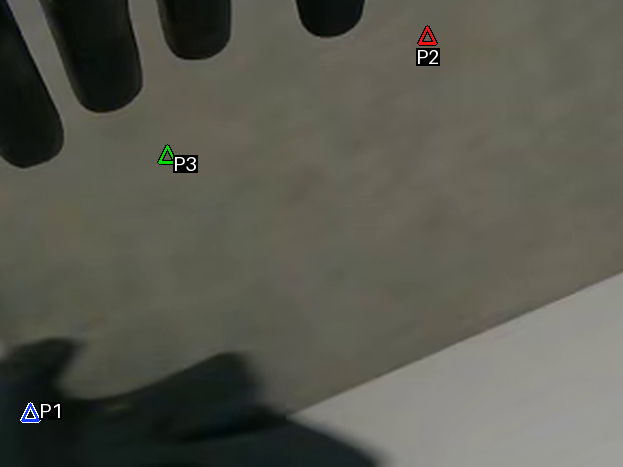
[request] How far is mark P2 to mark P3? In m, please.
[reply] roughly 0.215 m
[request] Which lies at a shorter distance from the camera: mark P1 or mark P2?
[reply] mark P1
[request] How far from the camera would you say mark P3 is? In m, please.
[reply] roughly 0.659 m
